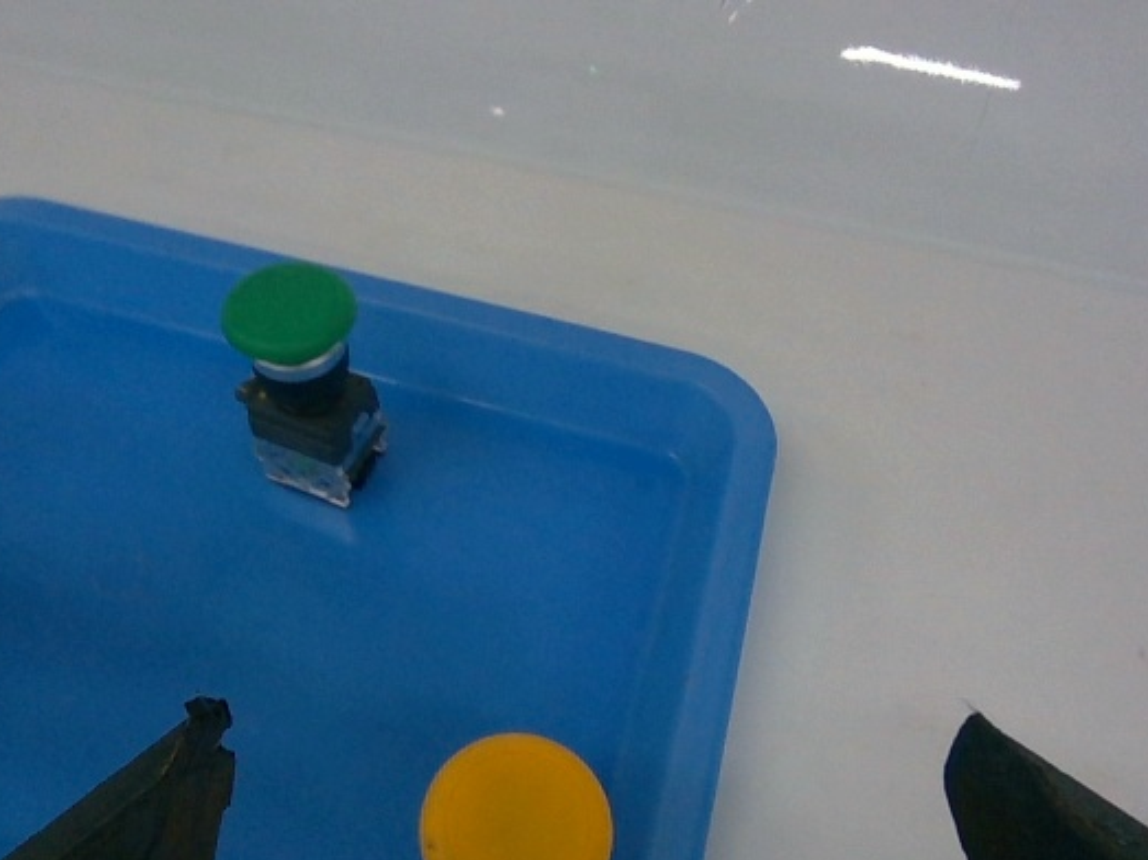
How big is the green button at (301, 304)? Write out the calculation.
Real size ≈ 3.6 cm
Edges: (233, 345), (343, 280)
Size in pixels = √((343 - 233)² + (345 - 280)²) = 128 px
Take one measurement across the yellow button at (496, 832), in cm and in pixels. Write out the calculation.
Real size ≈ 3.8 cm
Edges: (420, 832), (611, 832)
Size in pixels = 611 - 420 = 191 px
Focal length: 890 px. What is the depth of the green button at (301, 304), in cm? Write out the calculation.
Depth = focal length · real size / size in pixels = 890 · 3.6 / 128 = 25.0 cm
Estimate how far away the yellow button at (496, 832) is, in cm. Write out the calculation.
Depth = focal length · real size / size in pixels = 890 · 3.8 / 191 = 17.7 cm
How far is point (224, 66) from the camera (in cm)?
44.1
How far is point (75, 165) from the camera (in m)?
0.41
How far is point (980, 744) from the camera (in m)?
0.10
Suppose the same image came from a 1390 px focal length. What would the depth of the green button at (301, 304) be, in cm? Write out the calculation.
Depth = focal length · real size / size in pixels = 1390 · 3.6 / 128 = 39.1 cm
